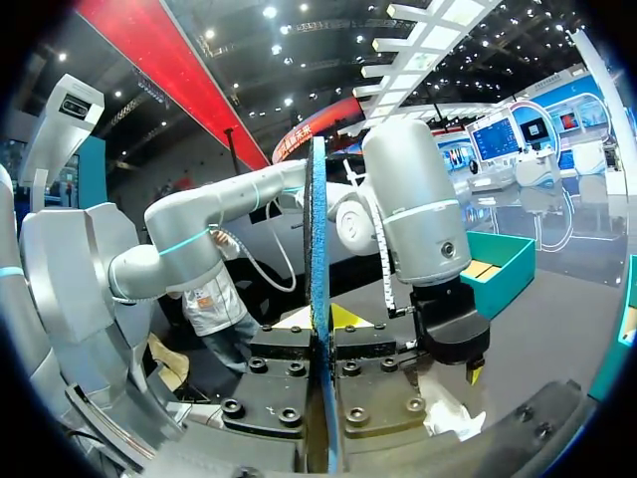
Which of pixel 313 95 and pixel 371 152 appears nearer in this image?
pixel 371 152

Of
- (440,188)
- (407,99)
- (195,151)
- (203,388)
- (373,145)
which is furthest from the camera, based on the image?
(407,99)

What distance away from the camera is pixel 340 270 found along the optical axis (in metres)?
2.801

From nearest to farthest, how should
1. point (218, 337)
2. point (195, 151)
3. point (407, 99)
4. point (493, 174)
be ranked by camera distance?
point (218, 337) → point (493, 174) → point (195, 151) → point (407, 99)

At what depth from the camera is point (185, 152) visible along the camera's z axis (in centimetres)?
522.7

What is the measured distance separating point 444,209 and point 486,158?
791.8 centimetres

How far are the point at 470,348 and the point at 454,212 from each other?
0.466ft

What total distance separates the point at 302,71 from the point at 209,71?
2455 mm

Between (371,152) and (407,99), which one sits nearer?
(371,152)

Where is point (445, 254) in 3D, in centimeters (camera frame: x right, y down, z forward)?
(12.2, 2.5, 18.5)

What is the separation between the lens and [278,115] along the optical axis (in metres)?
5.859

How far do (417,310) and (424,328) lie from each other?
0.026m

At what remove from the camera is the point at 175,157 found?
16.877 ft

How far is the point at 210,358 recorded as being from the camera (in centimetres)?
200.6

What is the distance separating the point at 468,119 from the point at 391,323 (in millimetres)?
8944

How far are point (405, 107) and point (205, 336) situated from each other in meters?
7.889

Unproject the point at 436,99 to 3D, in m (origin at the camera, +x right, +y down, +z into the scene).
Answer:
(4.060, -4.677, 5.708)

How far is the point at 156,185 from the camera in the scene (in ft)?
16.447

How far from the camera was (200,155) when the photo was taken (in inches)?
211.94

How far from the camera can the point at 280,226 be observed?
265.8cm

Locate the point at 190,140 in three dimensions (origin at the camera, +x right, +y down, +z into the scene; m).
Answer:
(-4.117, -2.759, 5.215)

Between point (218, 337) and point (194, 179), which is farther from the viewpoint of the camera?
point (194, 179)

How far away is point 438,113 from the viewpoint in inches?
233.07
